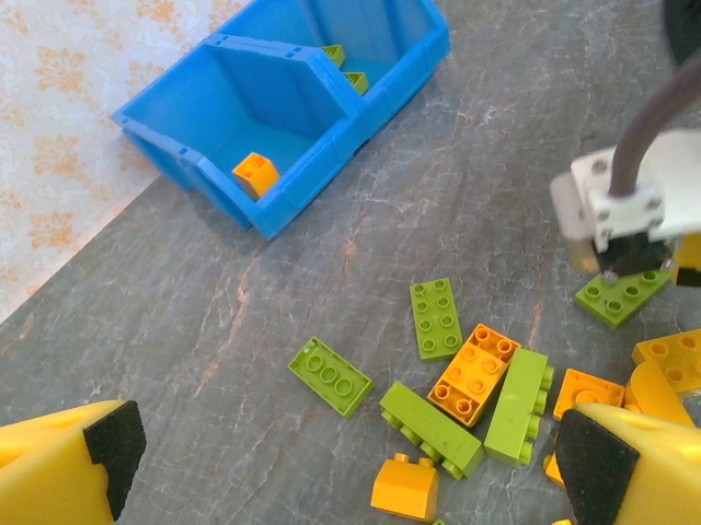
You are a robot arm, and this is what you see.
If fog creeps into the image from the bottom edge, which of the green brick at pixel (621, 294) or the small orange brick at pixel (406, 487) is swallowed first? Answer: the small orange brick
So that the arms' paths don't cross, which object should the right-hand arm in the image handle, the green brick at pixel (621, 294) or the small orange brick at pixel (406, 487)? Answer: the green brick
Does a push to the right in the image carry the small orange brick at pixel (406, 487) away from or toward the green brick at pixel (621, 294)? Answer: toward
